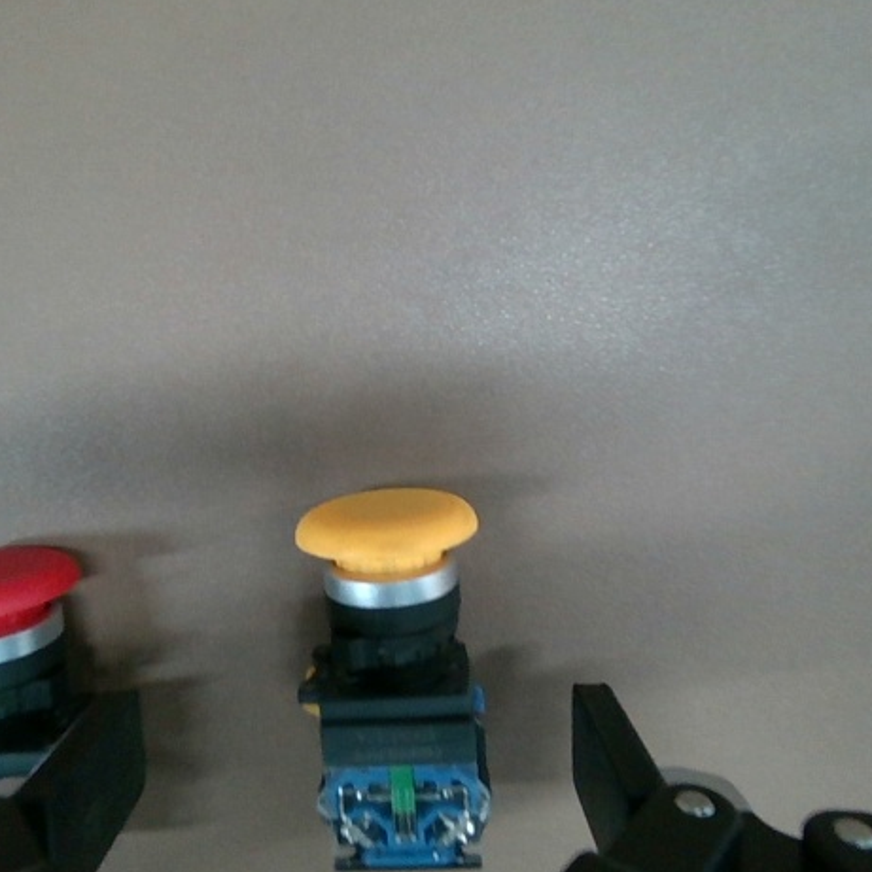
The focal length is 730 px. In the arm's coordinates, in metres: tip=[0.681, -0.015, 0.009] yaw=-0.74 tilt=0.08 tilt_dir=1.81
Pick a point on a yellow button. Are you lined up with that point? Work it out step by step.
Yellow button: at (386, 632)
Where the gripper would land: (357, 700)
Gap right in the image ≈ 0.007 m
Gap up in the image ≈ 0.017 m
Image right, in the arm's axes = (cos(yaw), sin(yaw)) = (cos(-0.74), sin(-0.74)) = (0.738, -0.674)
Image up, in the arm's axes = (-sin(yaw), cos(yaw)) = (0.674, 0.738)
Move = gap right × image right + gap up × image up = 0.007 × (0.738, -0.674) + 0.017 × (0.674, 0.738) = (0.017, 0.008) m
New position = tip + move = (0.681, -0.015) + (0.017, 0.008) = (0.698, -0.007) m
Length of the move = √(0.017² + 0.008²) = 0.019 m
Lined up (within 0.02 m)? 0.019 < 0.02, so yes
